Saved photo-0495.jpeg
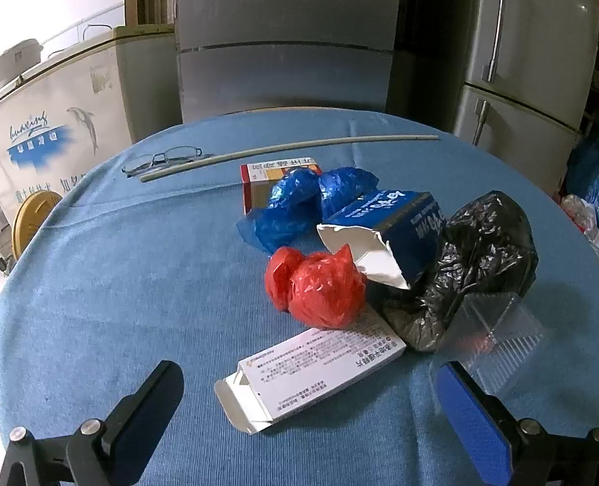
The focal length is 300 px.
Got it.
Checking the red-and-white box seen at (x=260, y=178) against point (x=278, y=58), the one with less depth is the red-and-white box seen at (x=260, y=178).
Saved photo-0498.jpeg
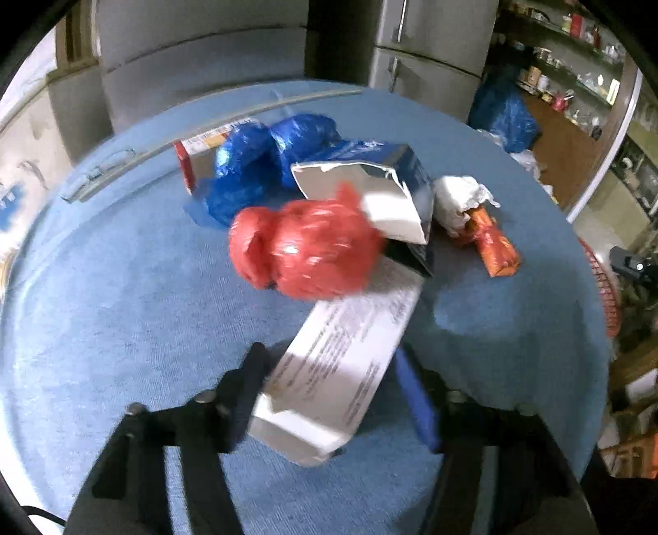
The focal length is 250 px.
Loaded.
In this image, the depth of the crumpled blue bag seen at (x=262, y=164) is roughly 160 mm.
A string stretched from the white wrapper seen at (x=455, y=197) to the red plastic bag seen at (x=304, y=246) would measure 122 mm.
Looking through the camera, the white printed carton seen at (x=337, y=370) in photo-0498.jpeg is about 106 mm away.
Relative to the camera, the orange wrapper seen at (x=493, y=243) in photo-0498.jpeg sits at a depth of 158 mm.
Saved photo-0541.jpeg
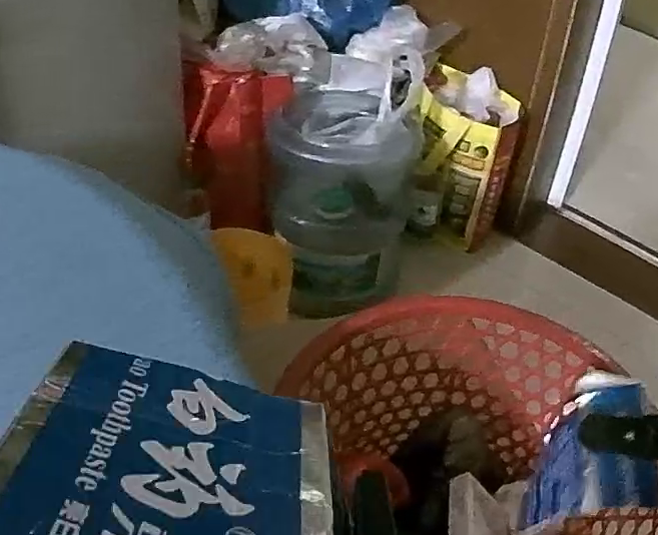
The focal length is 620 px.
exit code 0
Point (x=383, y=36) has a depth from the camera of 1215 mm.
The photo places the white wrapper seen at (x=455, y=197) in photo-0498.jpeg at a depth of 155 mm.
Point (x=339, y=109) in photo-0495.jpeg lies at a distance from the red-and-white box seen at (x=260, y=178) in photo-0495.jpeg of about 482 mm.
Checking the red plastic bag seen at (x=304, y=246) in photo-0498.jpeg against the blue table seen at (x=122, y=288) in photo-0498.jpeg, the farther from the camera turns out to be the blue table.
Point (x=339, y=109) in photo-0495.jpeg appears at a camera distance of 664 mm.
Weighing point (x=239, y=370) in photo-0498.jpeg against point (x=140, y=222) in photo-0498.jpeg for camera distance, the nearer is point (x=239, y=370) in photo-0498.jpeg.
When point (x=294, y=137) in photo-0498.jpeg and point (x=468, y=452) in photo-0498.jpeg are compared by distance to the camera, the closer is point (x=468, y=452) in photo-0498.jpeg.
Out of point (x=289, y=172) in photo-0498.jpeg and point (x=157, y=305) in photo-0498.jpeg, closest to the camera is point (x=157, y=305) in photo-0498.jpeg.
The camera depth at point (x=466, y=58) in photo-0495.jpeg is 645 mm.
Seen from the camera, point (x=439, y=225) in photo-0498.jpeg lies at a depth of 195 mm.
